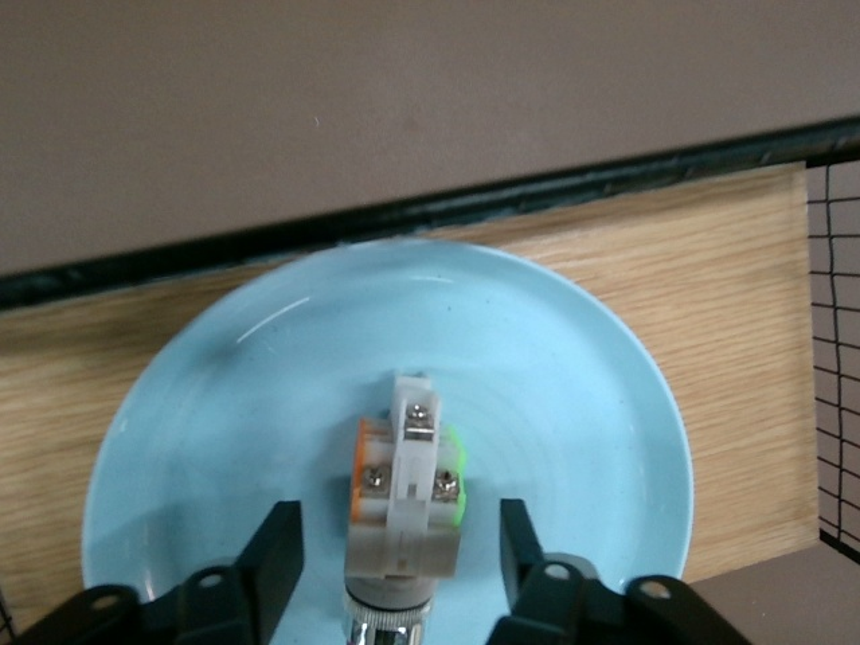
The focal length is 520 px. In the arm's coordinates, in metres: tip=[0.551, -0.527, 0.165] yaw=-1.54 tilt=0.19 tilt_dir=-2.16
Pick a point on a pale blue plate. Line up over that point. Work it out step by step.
Pale blue plate: pixel (565, 390)
Going straight down, the gripper lands at: (401, 525)
Error right in the image ≈ 0.058 m
Error up in the image ≈ 0.036 m
Image right, in the arm's axes = (cos(yaw), sin(yaw)) = (cos(-1.54), sin(-1.54)) = (0.031, -1.000)
Image up, in the arm's axes = (-sin(yaw), cos(yaw)) = (1.000, 0.031)
Move = error right × image right + error up × image up = 0.058 × (0.031, -1.000) + 0.036 × (1.000, 0.031) = (0.038, -0.057) m
Goal = tip + move = (0.551, -0.527) + (0.038, -0.057) = (0.589, -0.584) m
Distance to move = √(0.038² + (-0.057)²) = 0.069 m
Lined up to begin with (within 0.02 m)? 0.069 ≥ 0.02, so no
